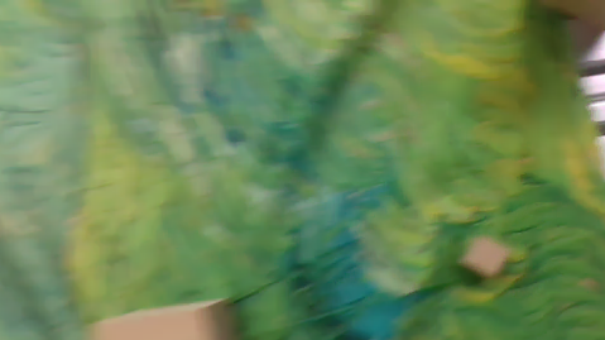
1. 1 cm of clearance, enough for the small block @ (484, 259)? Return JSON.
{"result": false}
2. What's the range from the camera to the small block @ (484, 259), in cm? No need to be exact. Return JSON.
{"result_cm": 35}
